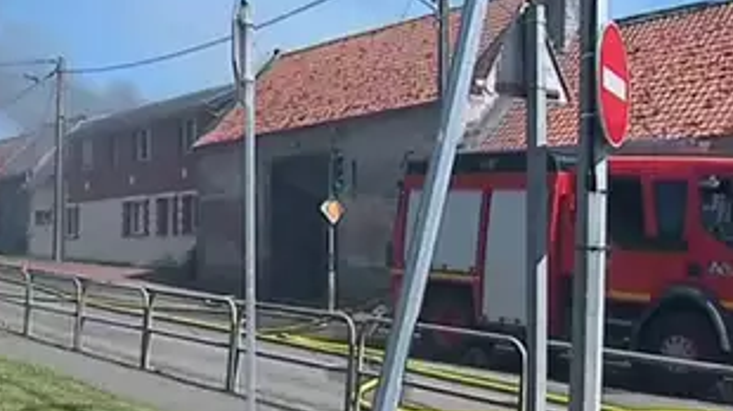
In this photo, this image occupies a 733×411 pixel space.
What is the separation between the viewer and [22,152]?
215ft

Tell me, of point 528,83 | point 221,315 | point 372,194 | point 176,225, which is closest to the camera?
point 528,83

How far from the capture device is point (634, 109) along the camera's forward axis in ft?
80.0

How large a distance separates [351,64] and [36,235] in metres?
29.3

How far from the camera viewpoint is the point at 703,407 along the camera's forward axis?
13329 mm

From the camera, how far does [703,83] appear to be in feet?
78.1

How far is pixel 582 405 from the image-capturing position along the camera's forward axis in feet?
21.1

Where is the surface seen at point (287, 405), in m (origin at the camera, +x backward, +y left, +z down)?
(-11.92, 0.74, 1.86)

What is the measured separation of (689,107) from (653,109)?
803 millimetres

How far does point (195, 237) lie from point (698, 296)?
102 feet

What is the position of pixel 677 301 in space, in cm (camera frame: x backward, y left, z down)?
(-1509, -358, 111)

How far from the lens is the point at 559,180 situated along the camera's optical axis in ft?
53.4

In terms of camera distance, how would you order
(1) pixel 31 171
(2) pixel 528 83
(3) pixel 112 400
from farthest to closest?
1. (1) pixel 31 171
2. (3) pixel 112 400
3. (2) pixel 528 83

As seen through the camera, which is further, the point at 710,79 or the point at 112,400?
the point at 710,79

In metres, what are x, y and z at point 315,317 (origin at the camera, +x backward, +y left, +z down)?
(-11.86, 0.47, 1.04)

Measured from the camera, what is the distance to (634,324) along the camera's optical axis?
15.5 m

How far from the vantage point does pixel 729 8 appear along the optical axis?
85.2 ft

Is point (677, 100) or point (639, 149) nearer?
point (639, 149)

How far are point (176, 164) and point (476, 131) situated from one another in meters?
41.2

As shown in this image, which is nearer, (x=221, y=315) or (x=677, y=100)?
(x=221, y=315)

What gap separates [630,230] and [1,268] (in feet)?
32.6

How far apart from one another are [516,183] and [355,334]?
22.4ft

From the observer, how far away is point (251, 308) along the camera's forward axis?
738cm
